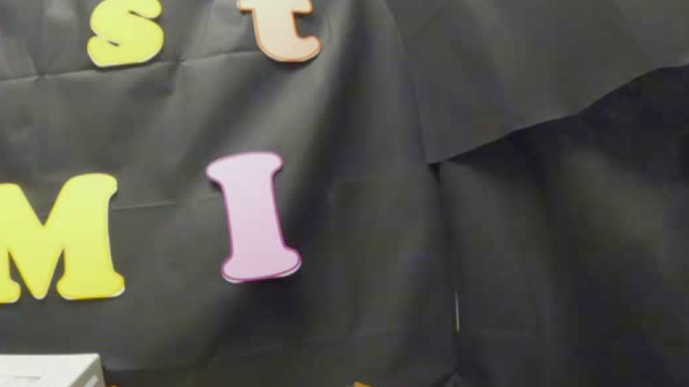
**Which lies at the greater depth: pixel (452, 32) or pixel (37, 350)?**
pixel (452, 32)

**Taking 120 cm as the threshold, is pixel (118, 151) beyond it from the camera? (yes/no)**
no

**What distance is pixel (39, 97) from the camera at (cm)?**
~79 cm

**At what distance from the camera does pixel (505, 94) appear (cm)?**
~78 cm

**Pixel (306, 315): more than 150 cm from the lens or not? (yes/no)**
no

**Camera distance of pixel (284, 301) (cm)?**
~87 cm

